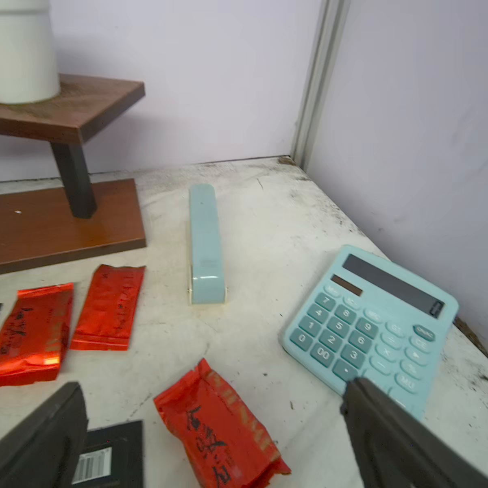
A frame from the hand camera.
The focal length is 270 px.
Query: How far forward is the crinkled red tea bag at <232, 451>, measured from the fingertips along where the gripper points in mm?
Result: 46
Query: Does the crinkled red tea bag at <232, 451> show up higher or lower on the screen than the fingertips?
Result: lower
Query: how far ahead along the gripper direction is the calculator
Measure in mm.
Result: 145
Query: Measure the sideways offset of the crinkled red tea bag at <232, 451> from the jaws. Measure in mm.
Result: right: 13
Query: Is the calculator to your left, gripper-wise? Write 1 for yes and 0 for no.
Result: 0
